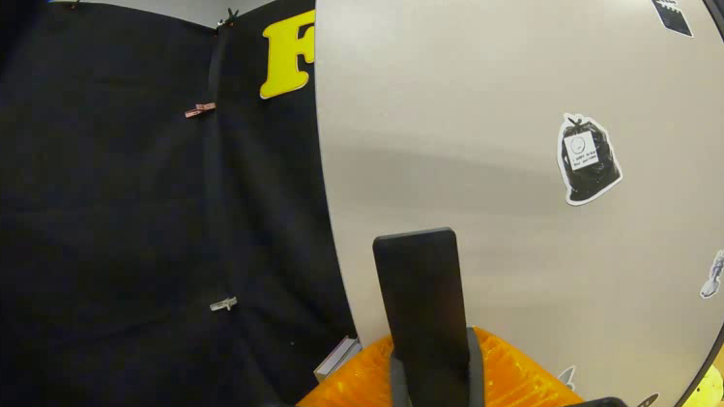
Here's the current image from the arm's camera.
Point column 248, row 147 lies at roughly eighty-six centimetres from the camera.
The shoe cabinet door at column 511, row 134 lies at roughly fifteen centimetres from the camera.
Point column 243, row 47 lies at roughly eighty-seven centimetres from the camera.
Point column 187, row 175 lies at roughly eighty-four centimetres from the camera.
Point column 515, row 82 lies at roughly fourteen centimetres from the camera.
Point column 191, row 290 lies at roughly seventy-nine centimetres from the camera.
